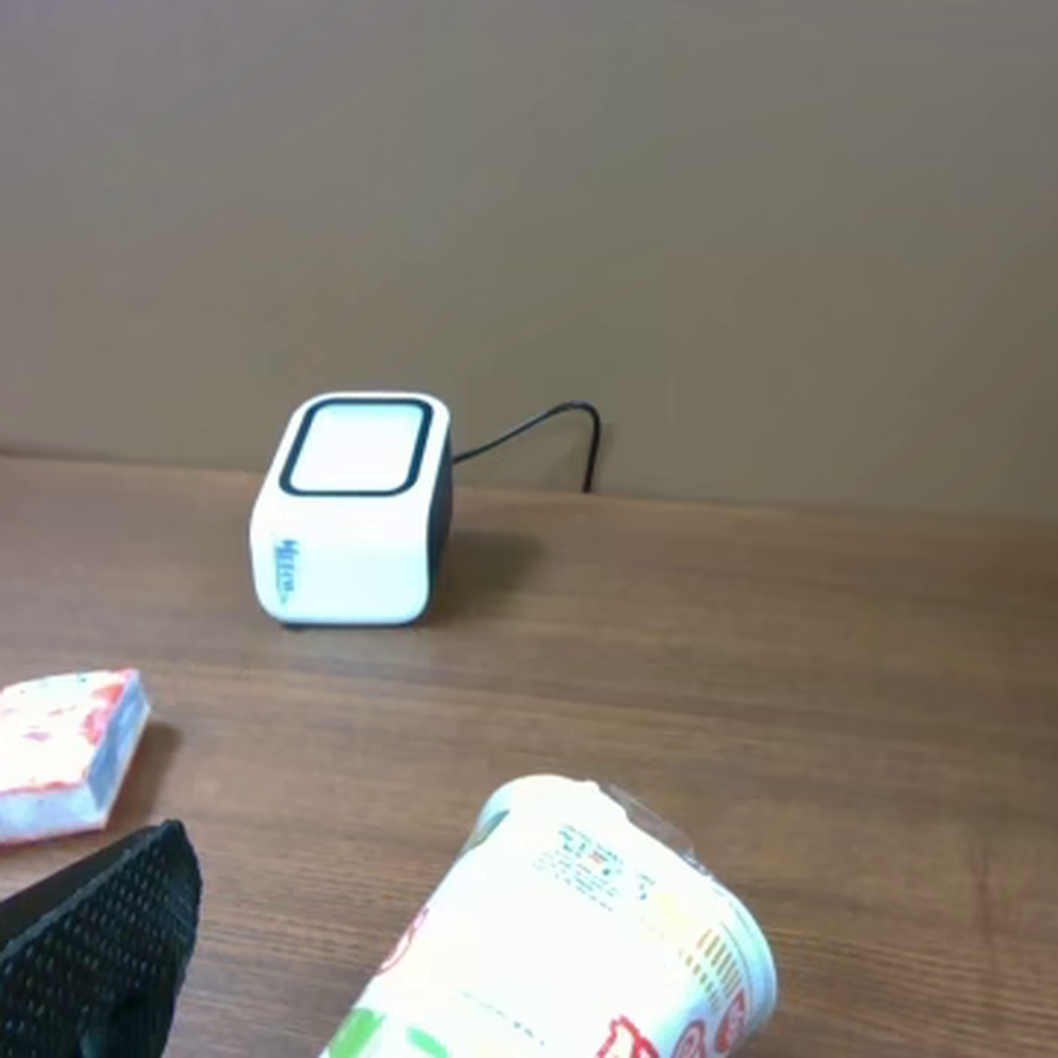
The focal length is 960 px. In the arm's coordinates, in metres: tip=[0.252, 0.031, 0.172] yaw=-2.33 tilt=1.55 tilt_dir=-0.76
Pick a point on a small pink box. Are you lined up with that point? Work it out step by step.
Small pink box: at (33, 783)
Spot straight below the gripper: below the picture
Gap right in the picture: about -0.224 m
Gap up in the picture: about 0.195 m
Picture right, in the arm's axes = (cos(yaw), sin(yaw)) = (cos(-2.33), sin(-2.33)) = (-0.688, -0.725)
Picture up, in the arm's axes = (-sin(yaw), cos(yaw)) = (0.725, -0.688)
Move = gap right * picture right + gap up * picture up = -0.224 * (-0.688, -0.725) + 0.195 * (0.725, -0.688) = (0.295, 0.028) m
Target = tip + move = (0.252, 0.031) + (0.295, 0.028) = (0.547, 0.059) m
Length of the move = sqrt(0.295^2 + 0.028^2) = 0.296 m
Lined up (within 0.02 m)? 0.296 >= 0.02, so no
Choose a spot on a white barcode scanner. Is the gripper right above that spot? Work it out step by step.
White barcode scanner: at (354, 509)
Spot straight below the gripper: below the picture
Gap right in the picture: about -0.154 m
Gap up in the picture: about 0.365 m
Picture right, in the arm's axes = (cos(yaw), sin(yaw)) = (cos(-2.33), sin(-2.33)) = (-0.688, -0.725)
Picture up, in the arm's axes = (-sin(yaw), cos(yaw)) = (0.725, -0.688)
Move = gap right * picture right + gap up * picture up = -0.154 * (-0.688, -0.725) + 0.365 * (0.725, -0.688) = (0.371, -0.139) m
Target = tip + move = (0.252, 0.031) + (0.371, -0.139) = (0.623, -0.108) m
Length of the move = sqrt(0.371^2 + (-0.139)^2) = 0.396 m
Lined up (within 0.02 m)? 0.396 >= 0.02, so no
